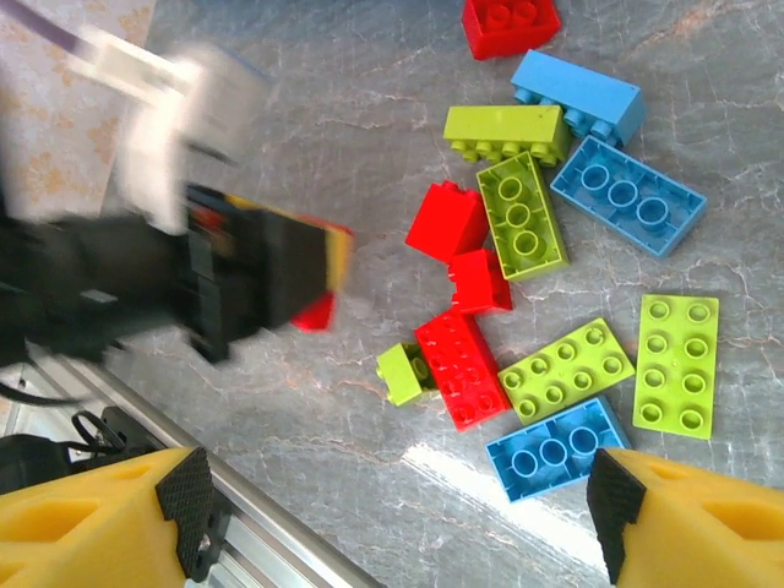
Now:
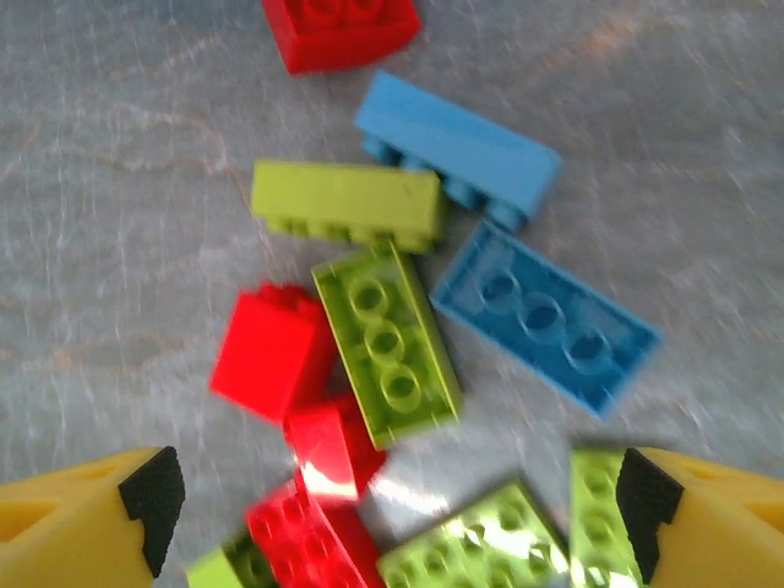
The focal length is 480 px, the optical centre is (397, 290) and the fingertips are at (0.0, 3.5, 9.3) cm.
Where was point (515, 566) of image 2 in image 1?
[595, 370]
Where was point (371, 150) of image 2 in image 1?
[520, 97]
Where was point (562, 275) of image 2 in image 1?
[640, 165]
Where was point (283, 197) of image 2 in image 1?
[464, 127]
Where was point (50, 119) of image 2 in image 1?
[321, 103]
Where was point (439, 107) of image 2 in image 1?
[564, 66]
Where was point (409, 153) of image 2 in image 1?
[545, 97]
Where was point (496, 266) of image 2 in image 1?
[595, 164]
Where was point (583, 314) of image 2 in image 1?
[653, 192]
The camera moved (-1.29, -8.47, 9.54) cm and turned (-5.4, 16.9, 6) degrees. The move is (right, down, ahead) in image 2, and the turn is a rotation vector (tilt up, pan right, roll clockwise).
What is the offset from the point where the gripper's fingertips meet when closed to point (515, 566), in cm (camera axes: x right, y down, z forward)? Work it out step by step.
Same point in image 1: (595, 370)
Lens distortion: small
Corrected for the turn = (595, 370) rotated by (5.4, -16.9, -6) degrees = (447, 307)
Shift in y = 307 - 566 = -259 px
Pixels from centre = 307 - 290 = 17 px
Depth = (focal length × move down - pixels from centre × move ahead) / shift = (480 × (-8.47) - 17 × 9.54) / (-259) = (-4065.6 - 162.18) / (-259) = -4227.78 / (-259) = 16.3 cm
Right of the camera ≈ 4.1 cm
Down from the camera ≈ 9.5 cm
From the fingertips = (right, down, depth) - fingertips = (4.1, 9.5, 16.3) - (0.0, 3.5, 9.3) = (4.1, 6.0, 7.0) cm
Between the fingers? no
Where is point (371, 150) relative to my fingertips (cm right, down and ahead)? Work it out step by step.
Same point in image 1: (520, 97)
Lens distortion: small
Corrected for the turn = (520, 97) rotated by (5.4, -16.9, -6) degrees = (355, 43)
Shift in y = 43 - 150 = -107 px
Pixels from centre = 43 - 290 = -247 px
Depth = (focal length × move down - pixels from centre × move ahead) / shift = (480 × (-8.47) - (-247) × 9.54) / (-107) = (-4065.6 - (-2356.38)) / (-107) = -1709.22 / (-107) = 16.0 cm
Right of the camera = (x - centre x) × depth / focal length = (371 - 397) × 16.0 / 480 = -0.9 cm
Down from the camera = (y - centre y) × depth / focal length = (150 - 290) × 16.0 / 480 = -4.7 cm
From the fingertips = (right, down, depth) - fingertips = (-0.9, -4.7, 16.0) - (0.0, 3.5, 9.3) = (-0.9, -8.2, 6.7) cm
Between the fingers? no
